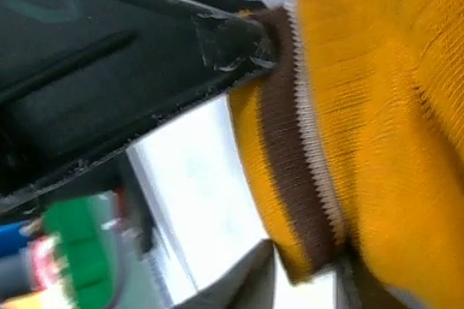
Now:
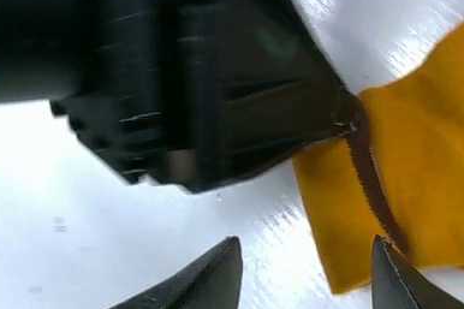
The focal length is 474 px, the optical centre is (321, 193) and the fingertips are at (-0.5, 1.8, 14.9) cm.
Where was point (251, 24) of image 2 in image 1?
out of view
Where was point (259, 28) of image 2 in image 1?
[12, 0]
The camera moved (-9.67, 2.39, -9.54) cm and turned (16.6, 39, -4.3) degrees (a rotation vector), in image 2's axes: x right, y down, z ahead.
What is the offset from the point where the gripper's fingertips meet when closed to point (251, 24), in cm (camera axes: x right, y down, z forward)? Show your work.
In image 1: out of view, so can't triangulate
Depth ~ 14.0 cm
Right of the camera = (x - centre x) * depth / focal length = (251 - 321) * 14.0 / 474 = -2.1 cm
Down from the camera = (y - centre y) * depth / focal length = (24 - 193) * 14.0 / 474 = -5.0 cm
Offset = (right, down, depth) - fingertips = (-2.1, -5.0, 14.0) - (-0.5, 1.8, 14.9) = (-1.6, -6.8, -0.9) cm
If I closed now, would that point be between the fingertips? no
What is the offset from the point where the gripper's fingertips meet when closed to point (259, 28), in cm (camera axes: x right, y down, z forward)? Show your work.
In image 1: (12, 0)
Lens distortion: small
Corrected for the turn = (12, 0) rotated by (-16.6, -39, 4.3) degrees = (-863, -72)
Disparity in x = -863 - 259 = -1122 px
Pixels from centre = -863 - 321 = -1184 px
Depth = (focal length * move right - pixels from centre * move ahead) / disparity = (474 * (-9.67) - (-1184) * (-9.54)) / (-1122) = (-4583.58 - 11295.36) / (-1122) = -15878.94 / (-1122) = 14.2 cm
Right of the camera = (x - centre x) * depth / focal length = (259 - 321) * 14.2 / 474 = -1.9 cm
Down from the camera = (y - centre y) * depth / focal length = (28 - 193) * 14.2 / 474 = -4.9 cm
Offset = (right, down, depth) - fingertips = (-1.9, -4.9, 14.2) - (-0.5, 1.8, 14.9) = (-1.4, -6.7, -0.7) cm
If I closed now, would that point be between the fingertips? no
